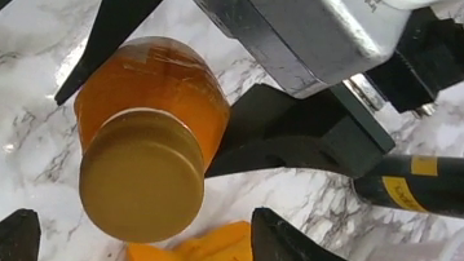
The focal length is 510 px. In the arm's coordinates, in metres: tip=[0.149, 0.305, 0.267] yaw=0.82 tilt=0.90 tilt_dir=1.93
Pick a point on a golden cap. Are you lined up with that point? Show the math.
Golden cap: at (141, 171)
Going straight down, the gripper lands at: (124, 214)
Offset right in the image ~ 0.003 m
Offset up in the image ~ 0.014 m
Image right, in the arm's axes = (cos(yaw), sin(yaw)) = (cos(0.82), sin(0.82)) = (0.682, 0.731)
Image up, in the arm's axes = (-sin(yaw), cos(yaw)) = (-0.731, 0.682)
Move = offset right * image right + offset up * image up = 0.003 * (0.682, 0.731) + 0.014 * (-0.731, 0.682) = (-0.008, 0.012) m
New position = tip + move = (0.149, 0.305) + (-0.008, 0.012) = (0.141, 0.317) m
Length of the move = sqrt((-0.008)**2 + 0.012**2) = 0.014 m
Lined up (within 0.02 m)? 0.014 < 0.02, so yes
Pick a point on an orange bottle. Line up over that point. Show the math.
Orange bottle: at (153, 107)
Going straight down, the gripper lands at: (124, 214)
Offset right in the image ~ 0.018 m
Offset up in the image ~ 0.033 m
Image right, in the arm's axes = (cos(yaw), sin(yaw)) = (cos(0.82), sin(0.82)) = (0.682, 0.731)
Image up, in the arm's axes = (-sin(yaw), cos(yaw)) = (-0.731, 0.682)
Move = offset right * image right + offset up * image up = 0.018 * (0.682, 0.731) + 0.033 * (-0.731, 0.682) = (-0.012, 0.036) m
New position = tip + move = (0.149, 0.305) + (-0.012, 0.036) = (0.137, 0.341) m
Length of the move = sqrt((-0.012)**2 + 0.036**2) = 0.038 m
Lined up already (within 0.02 m)? 0.038 >= 0.02, so no
